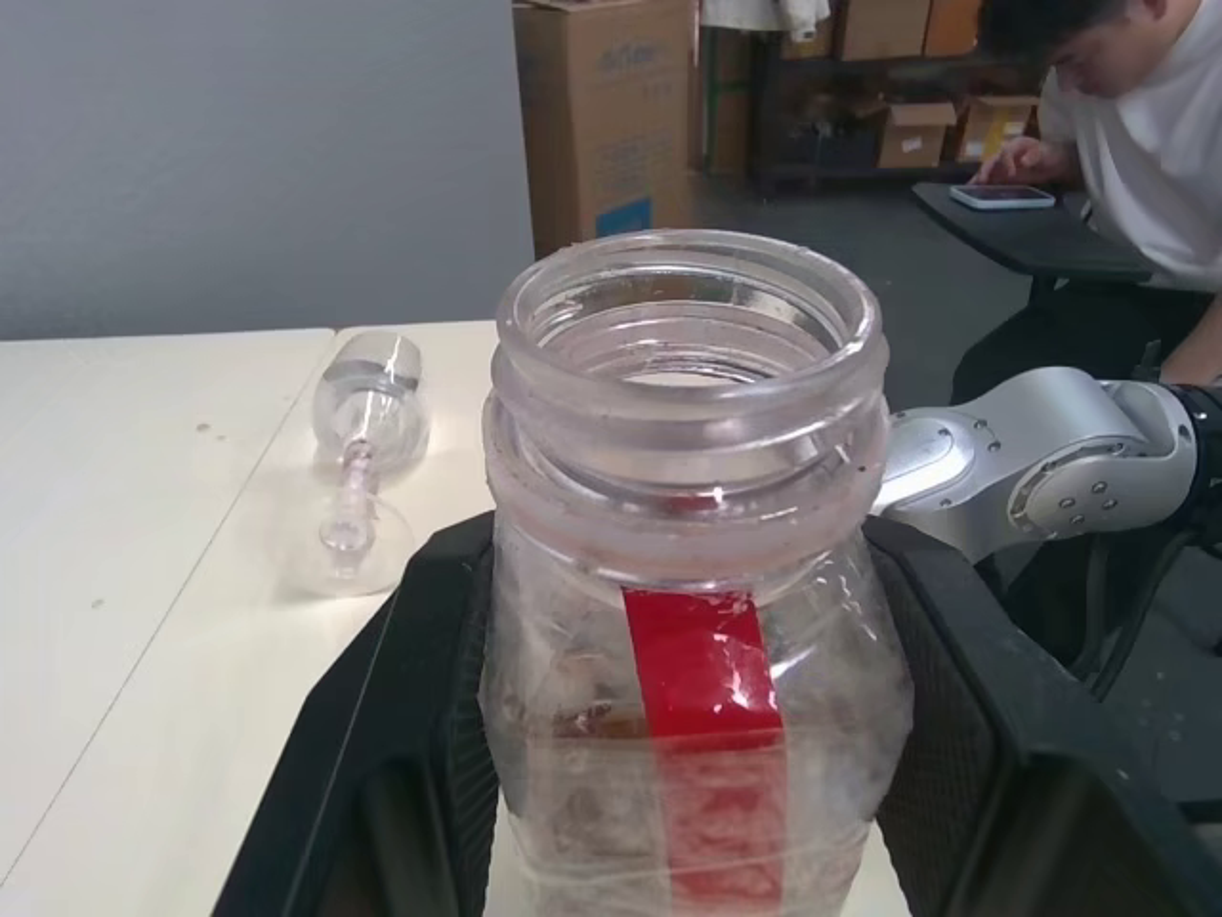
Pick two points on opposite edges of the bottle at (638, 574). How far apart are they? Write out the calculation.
Actual size: about 3.8 cm
Opposite edges: (495, 574), (873, 574)
Apparent size = 873 - 495 = 378 px
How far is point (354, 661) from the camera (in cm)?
6.8
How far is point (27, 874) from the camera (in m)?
0.265
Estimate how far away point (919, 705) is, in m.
0.070
